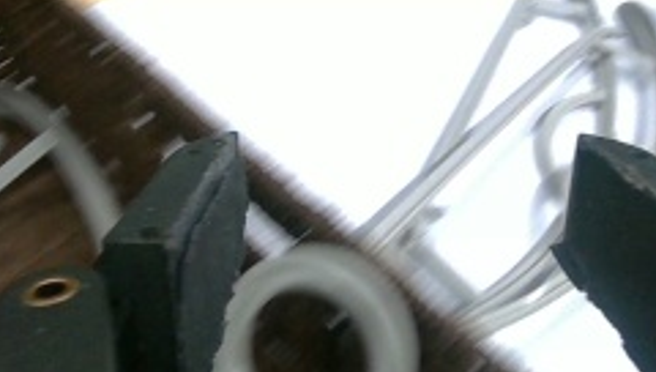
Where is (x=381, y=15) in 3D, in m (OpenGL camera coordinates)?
(0.043, 0.137, -0.466)

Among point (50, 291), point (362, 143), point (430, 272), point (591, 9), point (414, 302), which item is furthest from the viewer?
point (591, 9)

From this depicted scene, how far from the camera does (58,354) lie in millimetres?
65

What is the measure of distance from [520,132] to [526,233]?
0.085 m

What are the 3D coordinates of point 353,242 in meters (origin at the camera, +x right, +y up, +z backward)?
(0.009, -0.018, -0.192)

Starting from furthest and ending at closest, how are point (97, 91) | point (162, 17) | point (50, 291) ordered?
point (162, 17) > point (97, 91) > point (50, 291)

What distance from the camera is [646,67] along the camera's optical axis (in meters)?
0.467

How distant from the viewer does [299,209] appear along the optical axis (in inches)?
7.83

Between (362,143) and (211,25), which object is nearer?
(362,143)

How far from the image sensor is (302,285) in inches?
7.60

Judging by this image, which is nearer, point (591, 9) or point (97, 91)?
point (97, 91)

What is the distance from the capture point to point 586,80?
449 mm

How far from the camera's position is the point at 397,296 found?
0.186 m

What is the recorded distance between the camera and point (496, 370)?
173mm

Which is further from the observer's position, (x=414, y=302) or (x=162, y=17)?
(x=162, y=17)

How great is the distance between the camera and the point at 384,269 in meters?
0.188

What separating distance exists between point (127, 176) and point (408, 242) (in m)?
0.156

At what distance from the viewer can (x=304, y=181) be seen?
0.356 m

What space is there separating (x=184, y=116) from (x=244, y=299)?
0.237 ft

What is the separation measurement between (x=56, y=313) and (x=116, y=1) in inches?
16.17

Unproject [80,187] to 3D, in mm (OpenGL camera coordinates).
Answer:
(-122, 0, -300)

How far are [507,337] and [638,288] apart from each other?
24.8cm

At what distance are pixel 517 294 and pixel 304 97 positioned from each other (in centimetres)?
18.4
